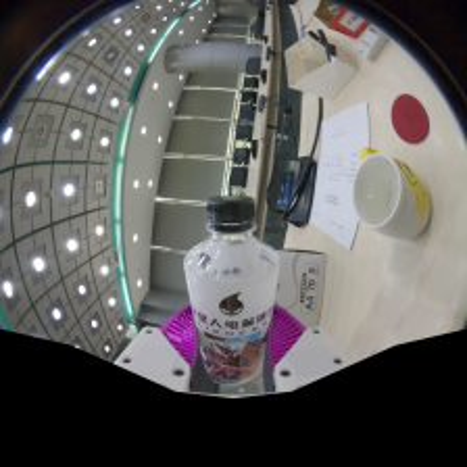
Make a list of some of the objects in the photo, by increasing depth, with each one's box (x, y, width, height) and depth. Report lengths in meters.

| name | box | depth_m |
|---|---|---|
| white paper sheet | [311, 102, 58, 148] | 0.292 |
| white paper box | [277, 250, 50, 77] | 0.345 |
| black power adapter | [284, 158, 33, 69] | 0.499 |

